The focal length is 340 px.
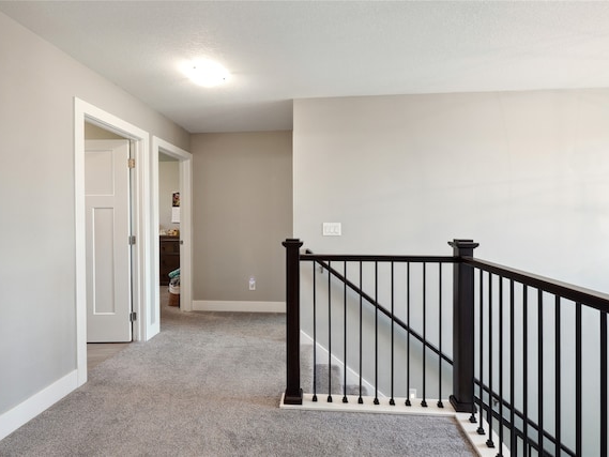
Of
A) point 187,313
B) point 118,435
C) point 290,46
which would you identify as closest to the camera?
point 118,435

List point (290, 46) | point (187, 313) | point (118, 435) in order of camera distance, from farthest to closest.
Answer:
1. point (187, 313)
2. point (290, 46)
3. point (118, 435)

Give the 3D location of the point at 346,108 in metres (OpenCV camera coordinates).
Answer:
(0.38, -1.10, 3.14)

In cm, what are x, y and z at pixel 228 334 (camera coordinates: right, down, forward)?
(-76, 105, 337)

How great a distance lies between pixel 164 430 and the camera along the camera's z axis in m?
1.77

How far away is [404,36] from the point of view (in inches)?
81.3

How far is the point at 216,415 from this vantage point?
6.26 ft

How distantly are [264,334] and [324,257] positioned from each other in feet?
5.66

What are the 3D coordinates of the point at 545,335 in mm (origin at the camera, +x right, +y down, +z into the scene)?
(2083, 928, 3027)

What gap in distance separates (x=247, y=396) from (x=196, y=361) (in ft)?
2.46

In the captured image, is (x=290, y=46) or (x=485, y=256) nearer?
(x=290, y=46)

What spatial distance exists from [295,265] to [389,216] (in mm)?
1408

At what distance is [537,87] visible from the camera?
9.63 ft

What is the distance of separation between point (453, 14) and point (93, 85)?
2.41m

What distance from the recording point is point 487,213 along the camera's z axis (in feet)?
10.0

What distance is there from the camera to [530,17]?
1.89 m

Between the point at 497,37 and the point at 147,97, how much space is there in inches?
107

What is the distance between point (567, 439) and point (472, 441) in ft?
6.97

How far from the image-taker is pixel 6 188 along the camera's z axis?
68.1 inches

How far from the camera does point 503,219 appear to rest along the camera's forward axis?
3049 millimetres

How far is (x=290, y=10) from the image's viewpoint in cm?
178

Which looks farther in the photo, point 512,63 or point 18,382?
point 512,63
